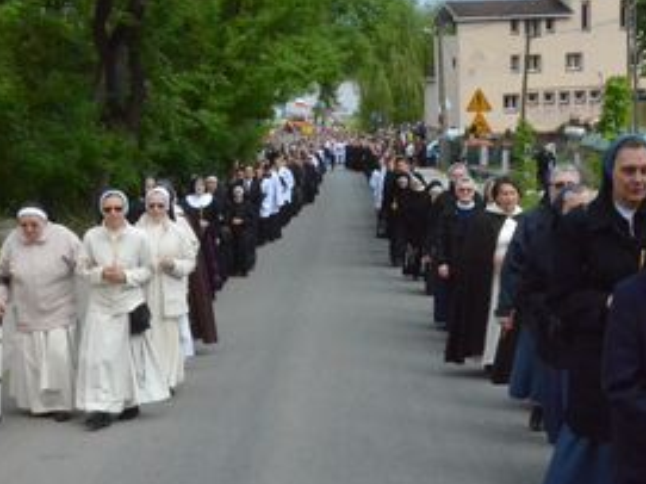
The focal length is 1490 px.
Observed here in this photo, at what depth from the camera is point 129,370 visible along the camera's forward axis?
11.9 metres

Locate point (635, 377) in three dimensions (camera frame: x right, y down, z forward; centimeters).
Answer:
(116, 51, 564)

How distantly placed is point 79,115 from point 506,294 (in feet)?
51.4

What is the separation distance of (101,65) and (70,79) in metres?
2.15

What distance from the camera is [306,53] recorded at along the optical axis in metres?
39.3

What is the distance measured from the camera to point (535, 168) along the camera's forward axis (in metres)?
43.9

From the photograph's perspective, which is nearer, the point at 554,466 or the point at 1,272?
the point at 554,466

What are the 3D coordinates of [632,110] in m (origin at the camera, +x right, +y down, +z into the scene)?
(7.30, -3.08, 35.96)

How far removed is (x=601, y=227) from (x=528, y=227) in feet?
11.7

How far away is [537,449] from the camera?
10639 millimetres

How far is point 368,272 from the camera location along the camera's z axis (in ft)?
88.6

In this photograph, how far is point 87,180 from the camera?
84.5 feet

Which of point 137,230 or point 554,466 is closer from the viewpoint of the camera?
point 554,466

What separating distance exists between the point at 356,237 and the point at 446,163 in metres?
34.3

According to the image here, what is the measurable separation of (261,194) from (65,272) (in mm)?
20509

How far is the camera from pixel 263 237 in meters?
35.2

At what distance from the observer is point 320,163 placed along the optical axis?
75.8m

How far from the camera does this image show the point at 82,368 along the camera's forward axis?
38.8 feet

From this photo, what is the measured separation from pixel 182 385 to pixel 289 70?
77.3 ft

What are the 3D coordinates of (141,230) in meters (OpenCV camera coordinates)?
(-1.58, -0.10, 12.96)
